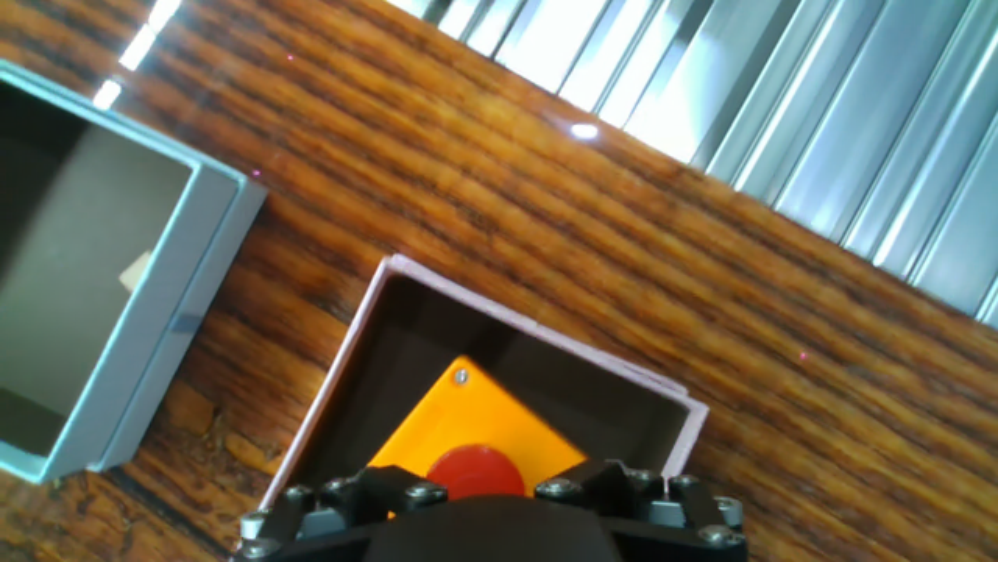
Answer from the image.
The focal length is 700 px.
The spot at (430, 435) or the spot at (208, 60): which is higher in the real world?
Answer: The spot at (430, 435)
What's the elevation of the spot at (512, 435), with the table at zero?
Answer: About 0.072 metres
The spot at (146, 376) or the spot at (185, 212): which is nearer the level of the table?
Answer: The spot at (146, 376)
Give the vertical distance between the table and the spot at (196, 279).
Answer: About 0.031 metres
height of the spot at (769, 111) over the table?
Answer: About 0.000 metres
